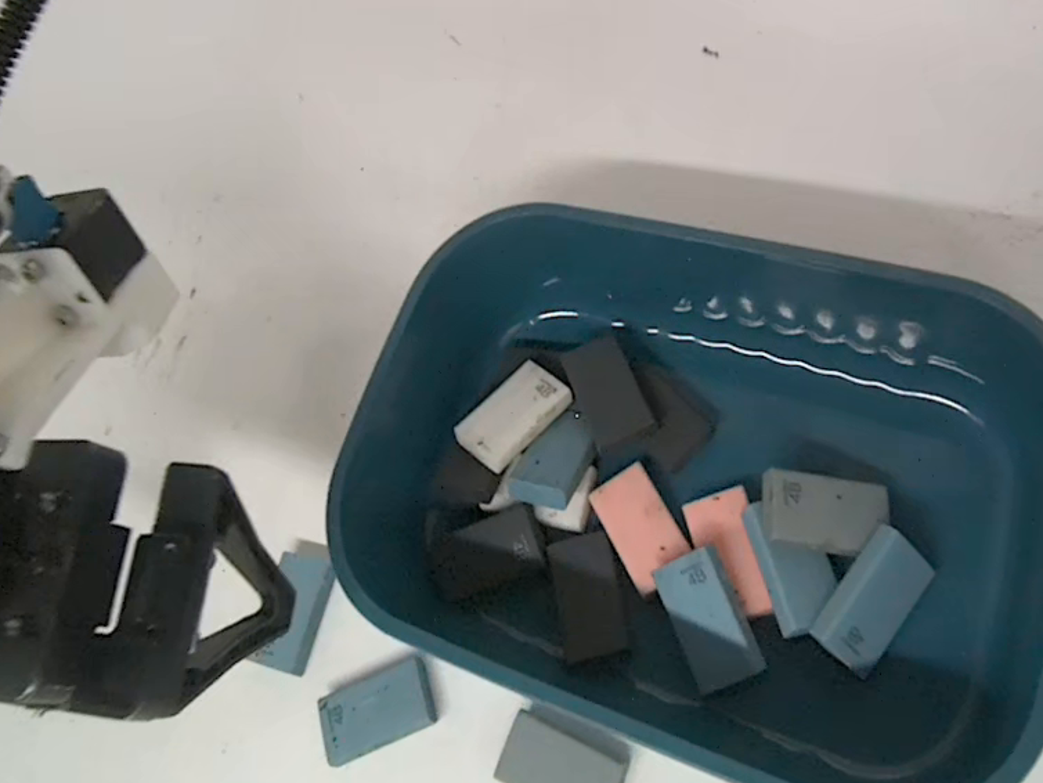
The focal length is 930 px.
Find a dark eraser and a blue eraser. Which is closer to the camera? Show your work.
Dark eraser: at (601, 379), depth ≈ 38.0 cm
Blue eraser: at (859, 621), depth ≈ 31.8 cm
Depths: 31.8 < 38.0
Closer to the camera: blue eraser
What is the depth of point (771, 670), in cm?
33.5
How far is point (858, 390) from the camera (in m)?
0.366
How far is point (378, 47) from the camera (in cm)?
53.6
